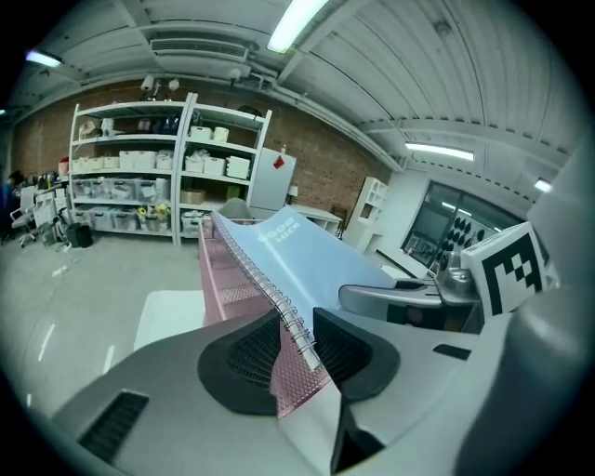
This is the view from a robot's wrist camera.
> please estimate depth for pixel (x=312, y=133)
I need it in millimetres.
2322 millimetres
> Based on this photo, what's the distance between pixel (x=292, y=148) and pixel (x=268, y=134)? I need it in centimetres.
50.7 centimetres
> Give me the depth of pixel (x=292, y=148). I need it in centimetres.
233.7 centimetres
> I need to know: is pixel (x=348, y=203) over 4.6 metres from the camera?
no
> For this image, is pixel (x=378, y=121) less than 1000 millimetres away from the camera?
no
